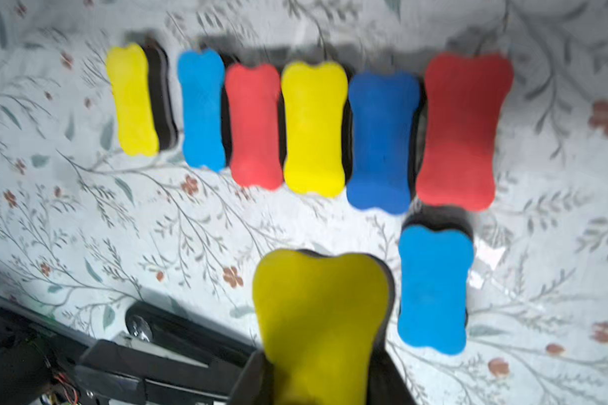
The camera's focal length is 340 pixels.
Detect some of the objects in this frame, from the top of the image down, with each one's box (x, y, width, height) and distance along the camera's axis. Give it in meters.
1. light blue sponge: [177, 50, 49, 122], 0.213 m
2. red sponge: [416, 53, 98, 158], 0.158 m
3. red sponge: [225, 64, 58, 126], 0.200 m
4. light blue sponge: [398, 225, 76, 130], 0.183 m

